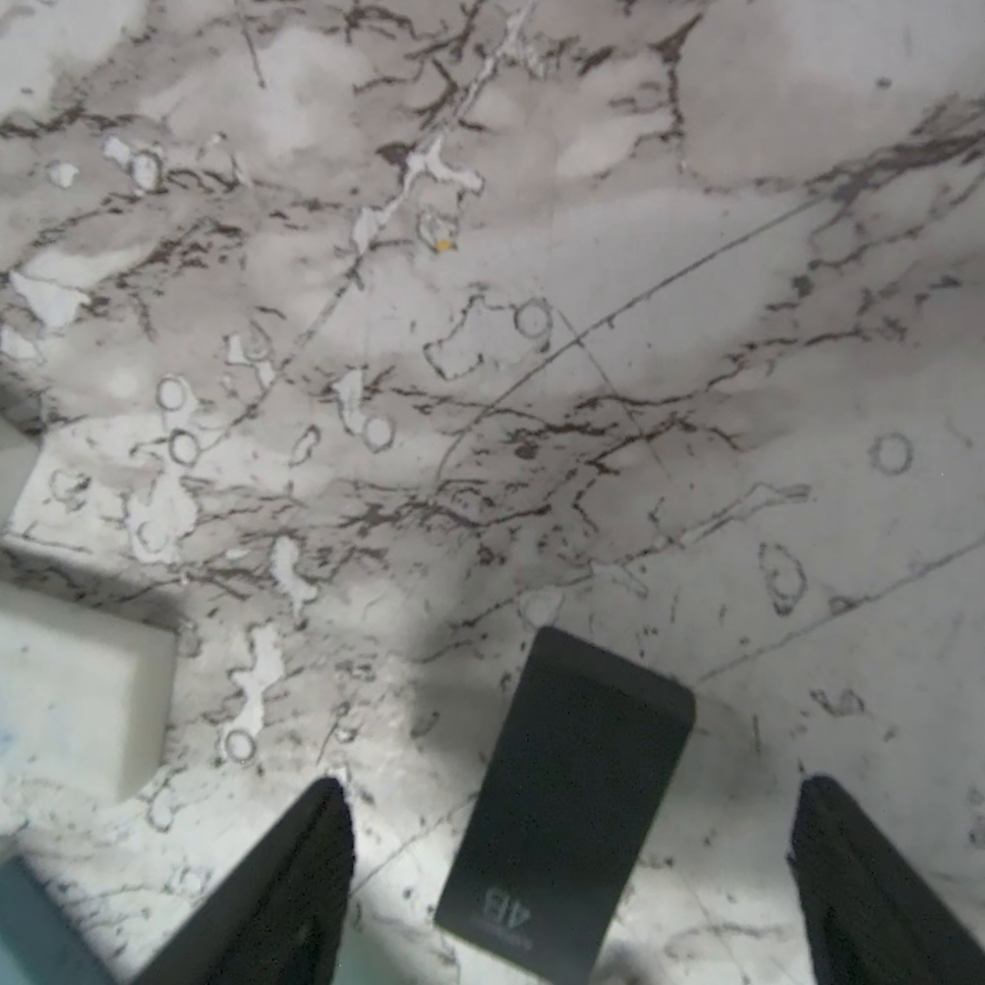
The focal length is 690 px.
how much left or right till im lined up with the black eraser Left by 0.3 centimetres.
